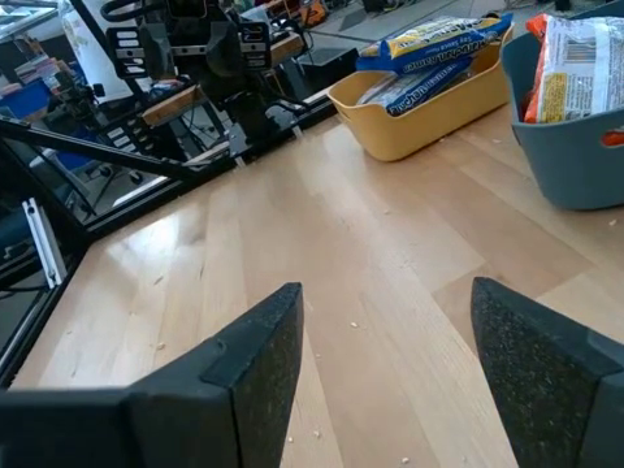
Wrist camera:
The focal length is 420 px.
Input: how far apart pixel <494, 29> and pixel <148, 360>
[centimeters]
Output: 48.2
Input: how far apart pixel <232, 155> and pixel <225, 425>
[centimeters]
Output: 68.7
Input: how far apart pixel <118, 122> and pixel <25, 33>
[centimeters]
Output: 299.5
Input: I'd like to know which is nearer the camera: pixel <25, 33> or pixel <225, 425>.
Output: pixel <225, 425>
Input: what depth is pixel <148, 360> at
[centimeters]
Output: 39.2
Input: Which is nearer in depth, pixel <118, 122> or pixel <74, 384>?
Output: pixel <74, 384>
Input: Tell me which of pixel <494, 29> and pixel <232, 155> sits nearer to the lens.
Output: pixel <494, 29>
